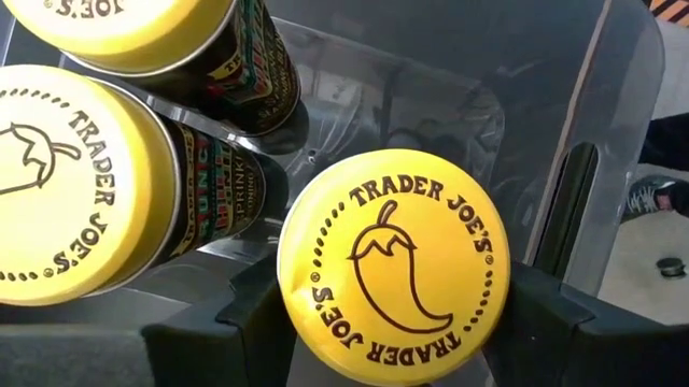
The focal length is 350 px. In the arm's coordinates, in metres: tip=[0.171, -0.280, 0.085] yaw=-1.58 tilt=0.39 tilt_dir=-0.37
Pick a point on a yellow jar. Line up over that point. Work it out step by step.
Yellow jar: at (393, 268)
Where the gripper would land: (379, 257)
Error right in the image: about -0.007 m, after correcting for the viewing angle (in raw pixels, the point is right of the landing spot)
Error up in the image: about 0.005 m, after correcting for the viewing angle (in raw pixels, the point is below the landing spot)
Image right, in the arm's axes = (cos(yaw), sin(yaw)) = (cos(-1.58), sin(-1.58)) = (-0.009, -1.000)
Image up, in the arm's axes = (-sin(yaw), cos(yaw)) = (1.000, -0.009)
Move = error right * image right + error up * image up = -0.007 * (-0.009, -1.000) + 0.005 * (1.000, -0.009) = (0.005, 0.007) m
Goal = tip + move = (0.171, -0.280) + (0.005, 0.007) = (0.176, -0.273) m
Length of the move = sqrt(0.005^2 + 0.007^2) = 0.009 m
Lined up already (within 0.02 m)? 0.009 < 0.02, so yes
